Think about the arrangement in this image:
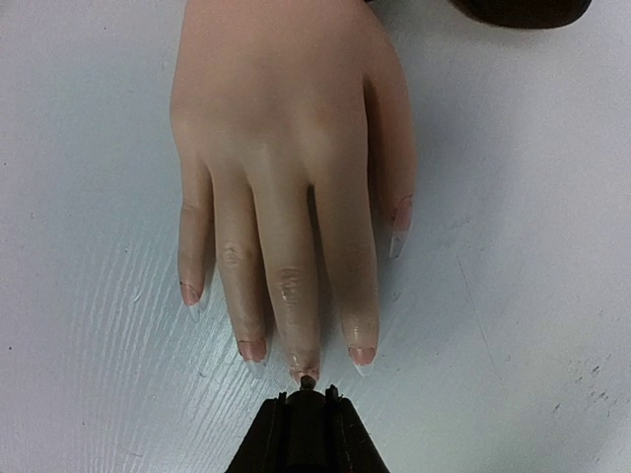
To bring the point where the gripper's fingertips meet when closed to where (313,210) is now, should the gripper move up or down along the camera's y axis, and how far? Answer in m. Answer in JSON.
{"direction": "up", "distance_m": 0.060}

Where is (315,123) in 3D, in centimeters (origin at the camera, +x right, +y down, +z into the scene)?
(0.2, -3.5, 9.9)

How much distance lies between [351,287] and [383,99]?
0.216ft

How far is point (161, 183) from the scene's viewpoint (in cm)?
13.2

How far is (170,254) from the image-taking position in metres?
0.134

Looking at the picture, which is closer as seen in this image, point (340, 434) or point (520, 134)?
point (340, 434)

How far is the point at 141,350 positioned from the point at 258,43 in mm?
135

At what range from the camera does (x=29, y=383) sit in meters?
0.140

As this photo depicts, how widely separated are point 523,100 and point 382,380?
14.5 centimetres

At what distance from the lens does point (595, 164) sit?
0.429 feet

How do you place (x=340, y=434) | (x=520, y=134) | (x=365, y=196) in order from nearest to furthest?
(x=340, y=434) → (x=365, y=196) → (x=520, y=134)

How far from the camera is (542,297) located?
0.136 m

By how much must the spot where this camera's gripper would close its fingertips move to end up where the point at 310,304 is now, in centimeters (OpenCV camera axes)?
(-0.2, -2.9, 2.1)

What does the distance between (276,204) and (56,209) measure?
0.114 m

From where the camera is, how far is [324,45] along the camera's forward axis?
0.098 m

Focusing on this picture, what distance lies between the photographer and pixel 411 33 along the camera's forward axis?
0.127m

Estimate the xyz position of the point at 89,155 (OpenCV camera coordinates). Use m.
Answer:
(-0.101, -0.038, 0.131)

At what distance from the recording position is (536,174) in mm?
132

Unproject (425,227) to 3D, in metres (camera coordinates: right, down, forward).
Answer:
(0.048, -0.004, 0.133)

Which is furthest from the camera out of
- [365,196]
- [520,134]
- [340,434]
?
[520,134]

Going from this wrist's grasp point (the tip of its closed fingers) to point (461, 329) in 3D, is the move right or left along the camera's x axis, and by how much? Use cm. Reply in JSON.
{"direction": "right", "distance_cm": 6.6}

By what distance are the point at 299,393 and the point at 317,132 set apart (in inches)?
3.04

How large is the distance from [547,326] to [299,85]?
15.8 centimetres

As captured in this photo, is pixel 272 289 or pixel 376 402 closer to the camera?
pixel 272 289

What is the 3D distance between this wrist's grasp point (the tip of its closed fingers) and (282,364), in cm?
4.5

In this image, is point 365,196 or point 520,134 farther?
point 520,134

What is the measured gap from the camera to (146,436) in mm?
141
